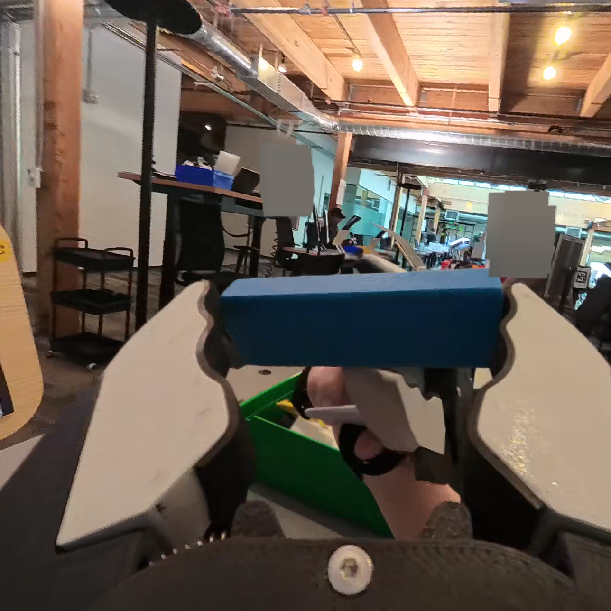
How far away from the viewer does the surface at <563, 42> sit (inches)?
151.0 inches.
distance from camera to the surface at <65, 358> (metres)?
It's about 2.670 metres away.
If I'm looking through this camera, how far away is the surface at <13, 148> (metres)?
The depth is 4.167 metres.
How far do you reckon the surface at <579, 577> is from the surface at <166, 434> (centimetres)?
About 7.0 centimetres, straight-line.
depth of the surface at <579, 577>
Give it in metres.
About 0.047 metres.
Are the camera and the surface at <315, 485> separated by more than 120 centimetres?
No
